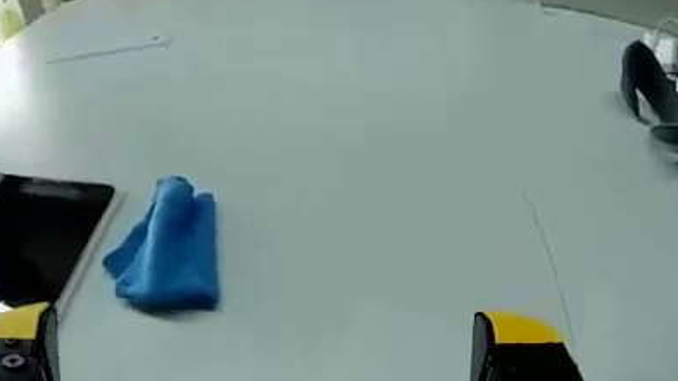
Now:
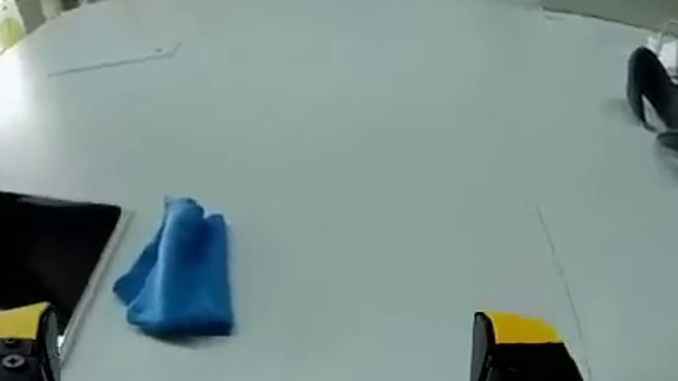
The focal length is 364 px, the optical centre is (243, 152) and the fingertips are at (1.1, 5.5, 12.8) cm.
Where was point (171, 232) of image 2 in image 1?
[161, 209]
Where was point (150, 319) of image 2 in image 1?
[138, 292]
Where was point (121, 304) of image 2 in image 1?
[110, 278]
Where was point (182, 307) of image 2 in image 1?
[169, 281]
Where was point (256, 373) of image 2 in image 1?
[242, 348]
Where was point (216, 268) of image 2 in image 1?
[204, 244]
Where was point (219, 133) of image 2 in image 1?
[212, 118]
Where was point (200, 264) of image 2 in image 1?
[189, 240]
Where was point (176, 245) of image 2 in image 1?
[166, 222]
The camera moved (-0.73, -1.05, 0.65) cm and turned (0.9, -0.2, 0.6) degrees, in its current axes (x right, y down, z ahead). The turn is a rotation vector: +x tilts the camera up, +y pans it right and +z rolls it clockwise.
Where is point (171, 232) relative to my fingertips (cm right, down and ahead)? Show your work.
In image 1: (161, 209)
Lens distortion: too large to triangulate
Estimated depth: about 25.6 cm
Right of the camera: about -5.2 cm
Down from the camera: about 5.8 cm
Offset = (right, down, depth) - fingertips = (-5.2, 5.8, 25.6) - (1.1, 5.5, 12.8) = (-6.3, 0.3, 12.8) cm
Would the fingertips close on that exact spot? no
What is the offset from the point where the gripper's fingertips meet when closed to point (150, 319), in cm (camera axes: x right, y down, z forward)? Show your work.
In image 1: (138, 292)
Lens distortion: too large to triangulate
Estimated depth: about 21.3 cm
Right of the camera: about -6.0 cm
Down from the camera: about 10.8 cm
Offset = (right, down, depth) - fingertips = (-6.0, 10.8, 21.3) - (1.1, 5.5, 12.8) = (-7.1, 5.3, 8.5) cm
Would the fingertips close on that exact spot? no
